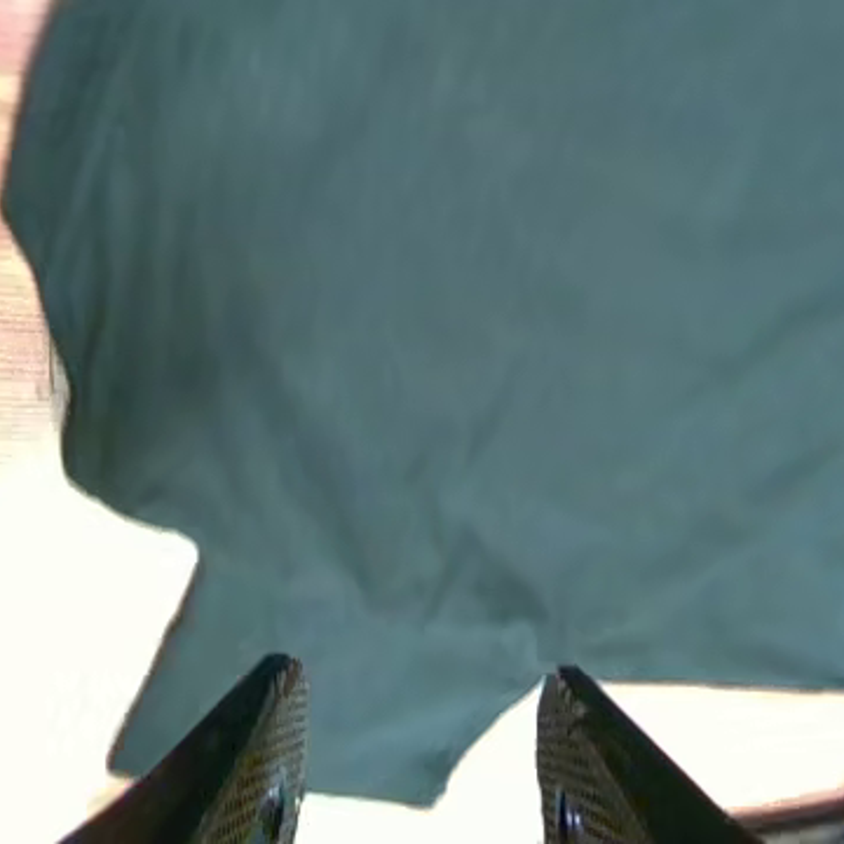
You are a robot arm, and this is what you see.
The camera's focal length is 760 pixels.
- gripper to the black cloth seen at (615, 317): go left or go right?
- My answer: right.
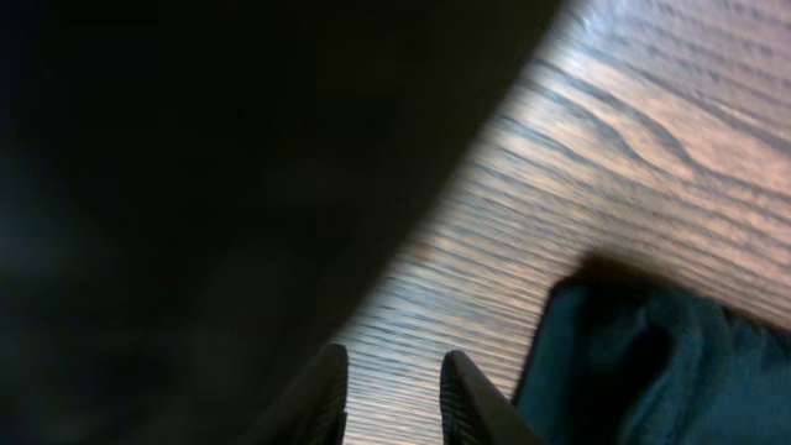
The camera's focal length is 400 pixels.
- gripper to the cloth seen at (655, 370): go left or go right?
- My answer: right.
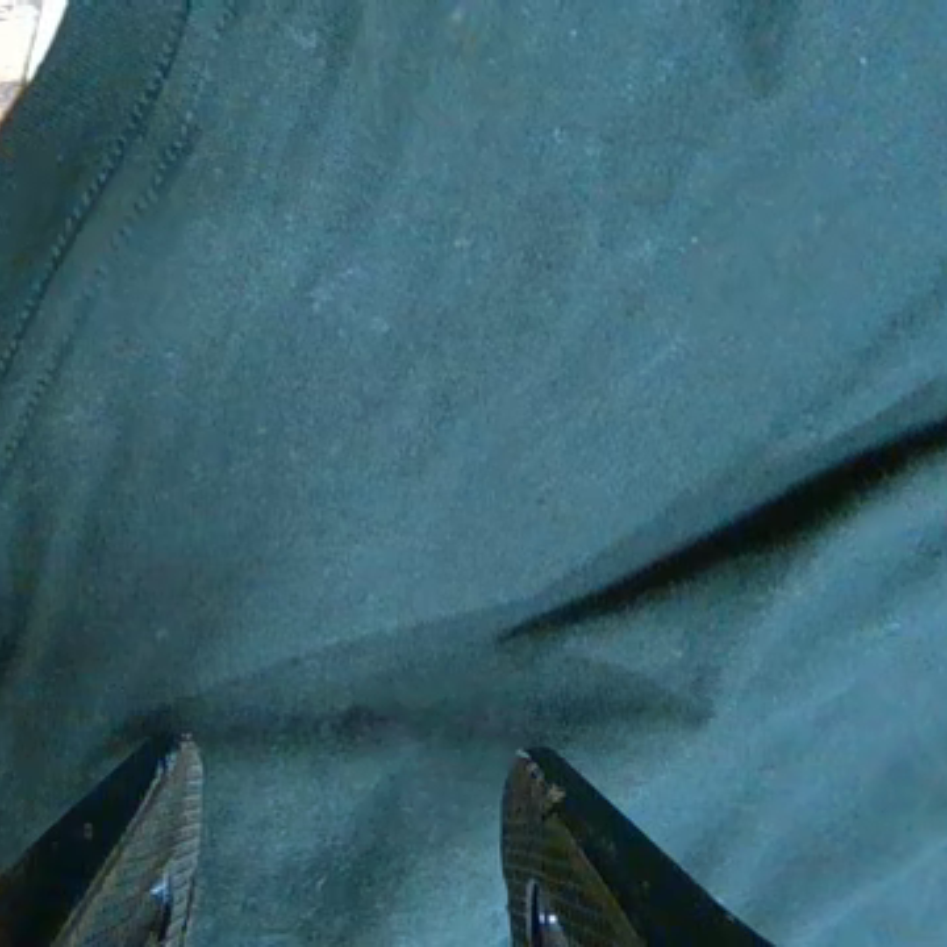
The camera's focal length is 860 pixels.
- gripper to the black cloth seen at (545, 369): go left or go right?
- My answer: right.
